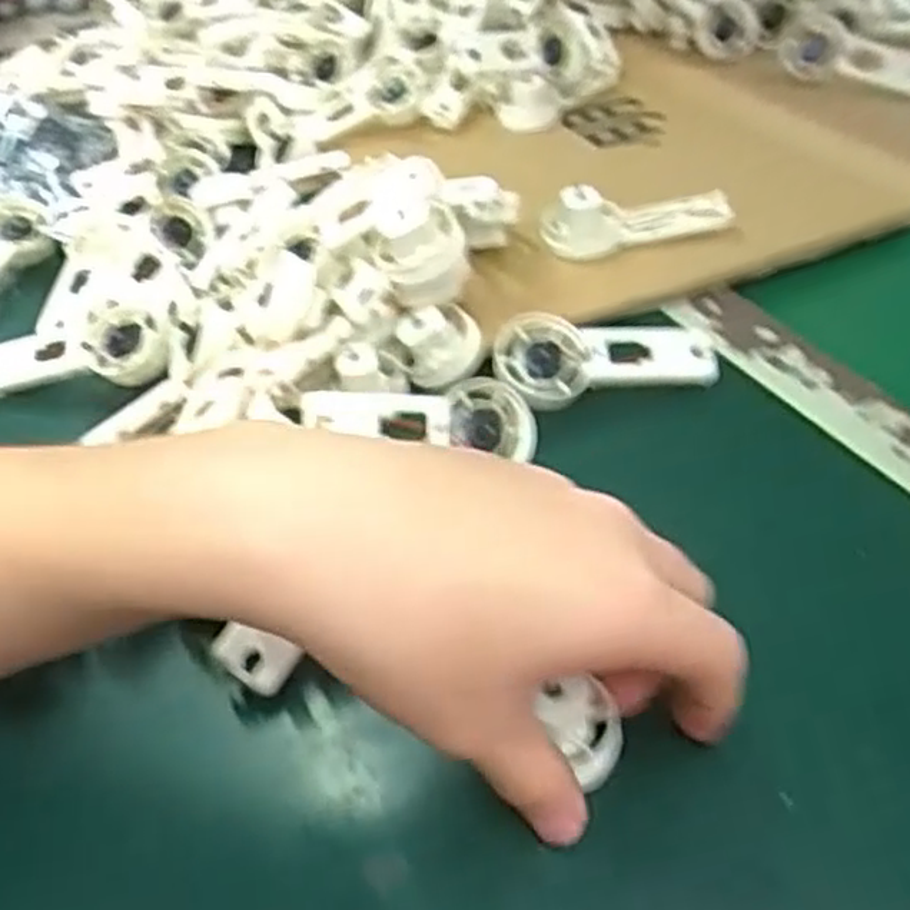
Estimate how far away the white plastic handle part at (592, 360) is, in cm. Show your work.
Edges: (492, 363), (718, 363)
Actual span ~ 9.8 cm
Span in the image = 718 - 492 = 226 px
Focal length ~ 970 px
Distance = focal length * actual span / span in the image = 970 * 9.8 / 226 = 42.1 cm
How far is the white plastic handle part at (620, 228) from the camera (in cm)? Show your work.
Edges: (541, 222), (733, 222)
Actual span ~ 9.6 cm
Span in the image = 733 - 541 = 192 px
Distance = focal length * actual span / span in the image = 970 * 9.6 / 192 = 48.5 cm
